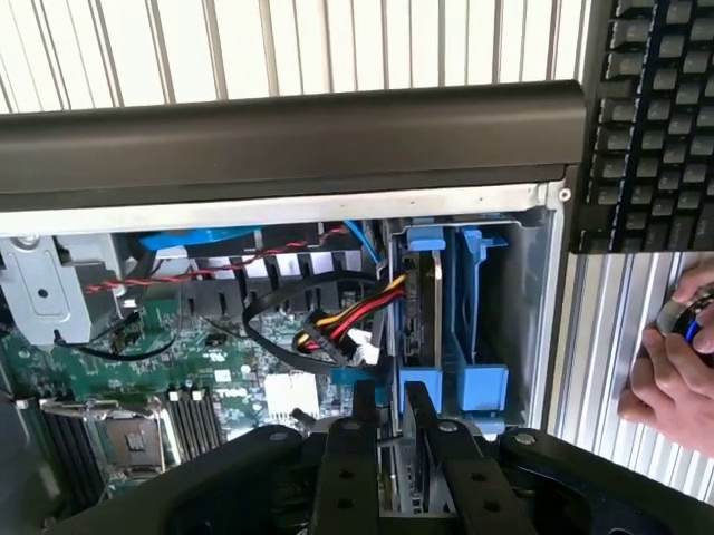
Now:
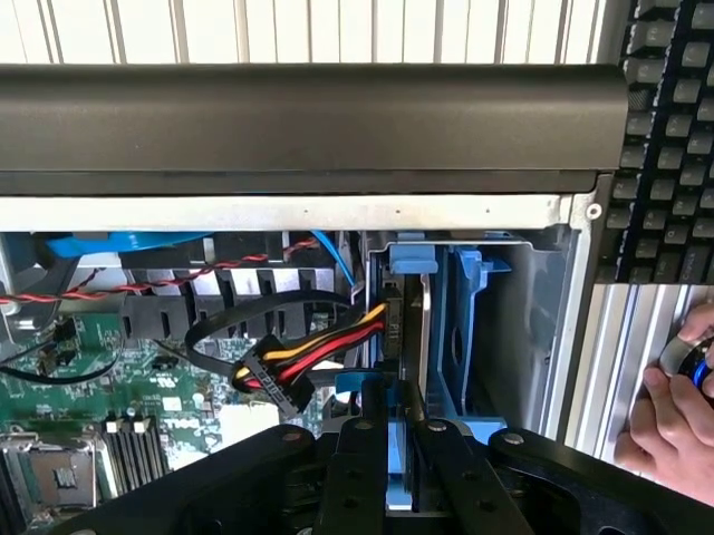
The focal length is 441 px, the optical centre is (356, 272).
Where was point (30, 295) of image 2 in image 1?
[134, 280]
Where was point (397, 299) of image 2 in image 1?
[414, 271]
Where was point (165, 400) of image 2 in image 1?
[217, 373]
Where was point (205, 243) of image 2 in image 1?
[256, 234]
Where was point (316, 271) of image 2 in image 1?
[346, 253]
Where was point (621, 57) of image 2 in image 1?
[606, 51]
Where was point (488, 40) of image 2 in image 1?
[486, 42]
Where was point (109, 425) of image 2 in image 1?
[172, 394]
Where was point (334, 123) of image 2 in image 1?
[361, 139]
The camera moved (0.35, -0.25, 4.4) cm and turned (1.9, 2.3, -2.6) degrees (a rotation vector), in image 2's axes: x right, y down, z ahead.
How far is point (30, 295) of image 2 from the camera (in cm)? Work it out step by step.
In image 1: (134, 280)
Lens distortion: small
With the camera's turn undone = (134, 280) rotated by (-1.9, -2.3, 2.6) degrees = (111, 284)
Parallax in x = 111 − 30 = 81 px
Pixels from centre = 111 − 356 = -245 px
Depth = (focal length × move right − pixels from centre × move ahead) ÷ parallax = (441 × 0.35 − (-245) × 4.4) ÷ 81 = (154.35 − (-1078)) ÷ 81 = 1232.35 ÷ 81 = 15.2 cm
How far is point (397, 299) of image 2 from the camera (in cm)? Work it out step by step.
In image 1: (414, 271)
Lens distortion: small
With the camera's turn undone = (414, 271) rotated by (-1.9, -2.3, 2.6) degrees = (396, 288)
Parallax in y = 288 − 299 = -11 px
Pixels from centre = 288 − 272 = 16 px
Depth = (focal length × move down − pixels from centre × move ahead) ÷ parallax = (441 × (-0.25) − 16 × 4.4) ÷ (-11) = (-110.25 − 70.4) ÷ (-11) = -180.65 ÷ (-11) = 16.4 cm
